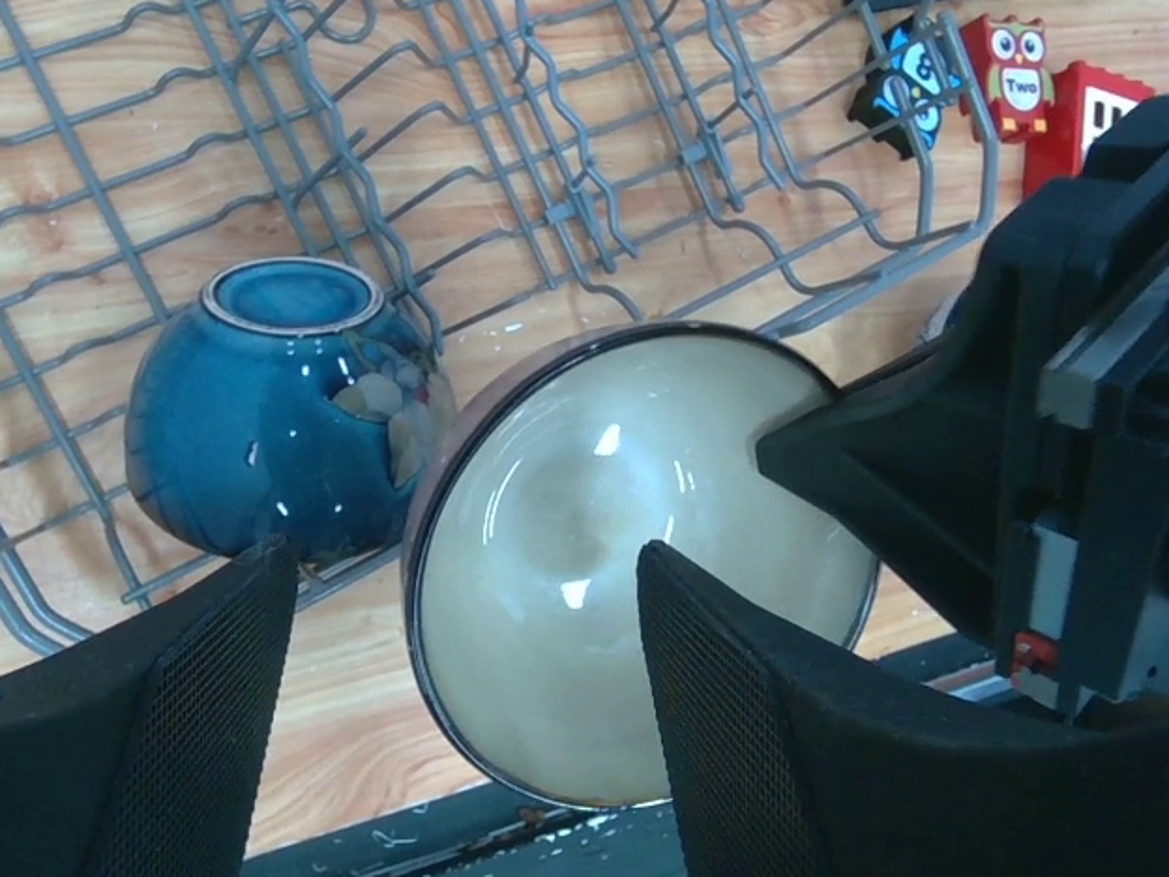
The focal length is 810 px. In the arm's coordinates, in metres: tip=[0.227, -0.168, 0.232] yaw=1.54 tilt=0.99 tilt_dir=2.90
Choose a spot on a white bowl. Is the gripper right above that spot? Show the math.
White bowl: at (600, 452)
Where the gripper would land: (416, 545)
Error right in the image ~ 0.063 m
Error up in the image ~ 0.027 m
Image right, in the arm's axes = (cos(yaw), sin(yaw)) = (cos(1.54), sin(1.54)) = (0.031, 1.000)
Image up, in the arm's axes = (-sin(yaw), cos(yaw)) = (-1.000, 0.031)
Move = error right * image right + error up * image up = 0.063 * (0.031, 1.000) + 0.027 * (-1.000, 0.031) = (-0.025, 0.064) m
Goal = tip + move = (0.227, -0.168) + (-0.025, 0.064) = (0.202, -0.104) m
Length of the move = sqrt((-0.025)**2 + 0.064**2) = 0.069 m
Lined up (within 0.02 m)? 0.069 >= 0.02, so no
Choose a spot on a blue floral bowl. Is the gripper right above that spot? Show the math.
Blue floral bowl: at (291, 405)
Where the gripper would land: (416, 545)
Error right in the image ~ -0.022 m
Error up in the image ~ 0.039 m
Image right, in the arm's axes = (cos(yaw), sin(yaw)) = (cos(1.54), sin(1.54)) = (0.031, 1.000)
Image up, in the arm's axes = (-sin(yaw), cos(yaw)) = (-1.000, 0.031)
Move = error right * image right + error up * image up = -0.022 * (0.031, 1.000) + 0.039 * (-1.000, 0.031) = (-0.040, -0.021) m
Goal = tip + move = (0.227, -0.168) + (-0.040, -0.021) = (0.187, -0.189) m
Length of the move = sqrt((-0.040)**2 + (-0.021)**2) = 0.045 m
Lined up (within 0.02 m)? 0.045 >= 0.02, so no
